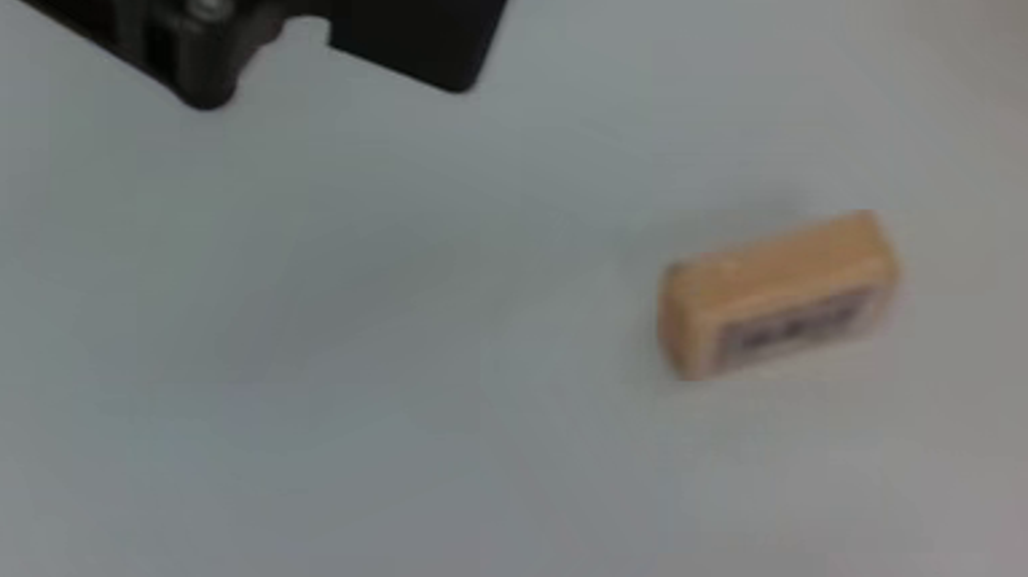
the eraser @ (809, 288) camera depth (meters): 0.232
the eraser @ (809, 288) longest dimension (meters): 0.035
